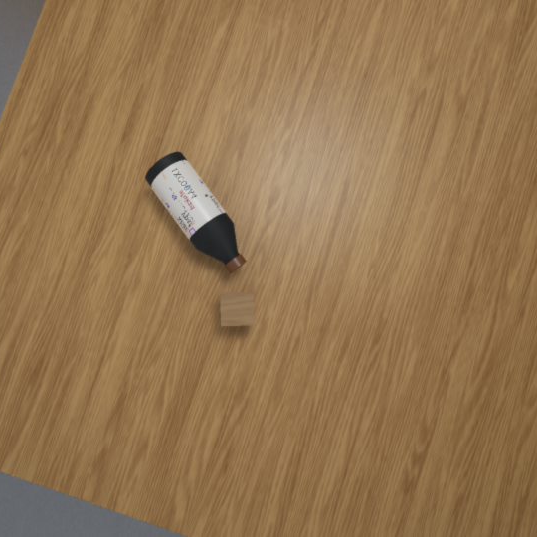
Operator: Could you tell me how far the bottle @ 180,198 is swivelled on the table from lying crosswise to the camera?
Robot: 53°.
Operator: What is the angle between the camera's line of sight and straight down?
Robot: 6°.
